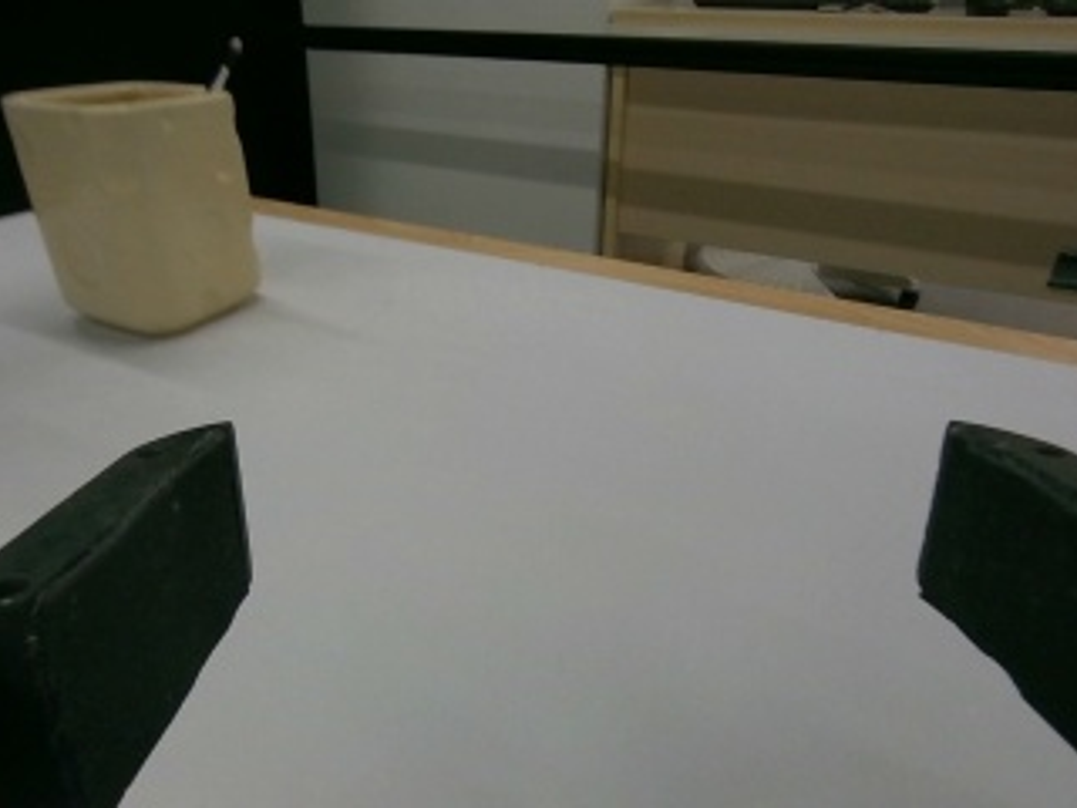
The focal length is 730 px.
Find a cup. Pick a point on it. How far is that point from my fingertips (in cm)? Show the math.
Where the fingertips would meet: at (578, 446), depth ≈ 11.2 cm
Cup: at (126, 143), depth ≈ 31.9 cm
Forward = object depth − fingertip depth = 31.9 − 11.2 = 20.7 cm
Right of the fingertips ≈ -18.2 cm
Down from the fingertips ≈ -12.1 cm
Distance = √(forward² + right² + down²) = √(20.7² + (-18.2)² + (-12.1)²) = 30.1 cm
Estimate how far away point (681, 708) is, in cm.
18.0
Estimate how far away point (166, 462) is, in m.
0.081
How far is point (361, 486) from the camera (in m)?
0.260
